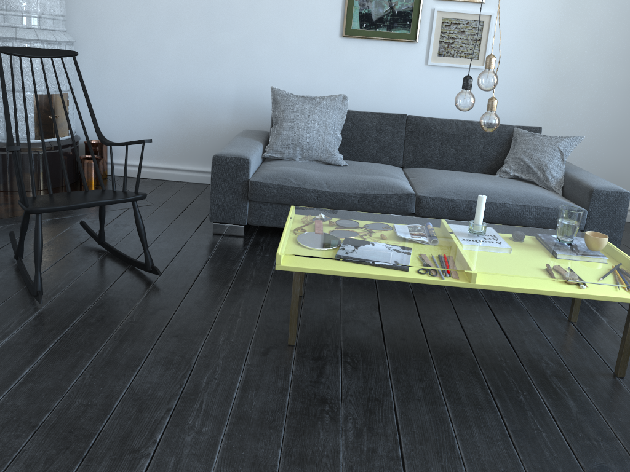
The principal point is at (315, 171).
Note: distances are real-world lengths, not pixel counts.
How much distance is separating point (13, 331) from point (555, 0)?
3.87 metres

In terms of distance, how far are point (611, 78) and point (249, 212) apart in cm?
286

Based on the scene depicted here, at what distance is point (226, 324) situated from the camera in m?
2.19

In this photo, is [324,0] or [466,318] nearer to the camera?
[466,318]

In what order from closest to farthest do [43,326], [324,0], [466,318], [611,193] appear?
[43,326] → [466,318] → [611,193] → [324,0]

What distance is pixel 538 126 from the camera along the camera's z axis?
4102mm

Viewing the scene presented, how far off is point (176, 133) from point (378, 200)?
1921 millimetres

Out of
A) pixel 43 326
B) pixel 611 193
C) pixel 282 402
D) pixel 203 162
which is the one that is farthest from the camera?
pixel 203 162

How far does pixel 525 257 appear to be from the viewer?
10603mm

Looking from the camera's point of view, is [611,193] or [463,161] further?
[463,161]

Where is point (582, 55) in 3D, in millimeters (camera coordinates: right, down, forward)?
(1962, -851, 3977)

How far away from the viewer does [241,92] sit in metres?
4.15

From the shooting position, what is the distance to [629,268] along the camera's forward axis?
9.82 meters

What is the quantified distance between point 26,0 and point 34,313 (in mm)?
2295

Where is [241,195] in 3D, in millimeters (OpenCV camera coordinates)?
(-423, 136, 3116)

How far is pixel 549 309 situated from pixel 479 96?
6.37 feet

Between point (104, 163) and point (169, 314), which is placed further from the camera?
point (104, 163)

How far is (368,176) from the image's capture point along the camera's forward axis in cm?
330

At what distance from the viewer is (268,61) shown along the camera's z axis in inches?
161

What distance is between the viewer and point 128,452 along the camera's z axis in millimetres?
1479

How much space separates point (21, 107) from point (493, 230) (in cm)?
956

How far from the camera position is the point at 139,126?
167 inches

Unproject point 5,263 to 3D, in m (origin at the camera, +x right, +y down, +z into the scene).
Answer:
(-1.47, 0.44, 2.58)
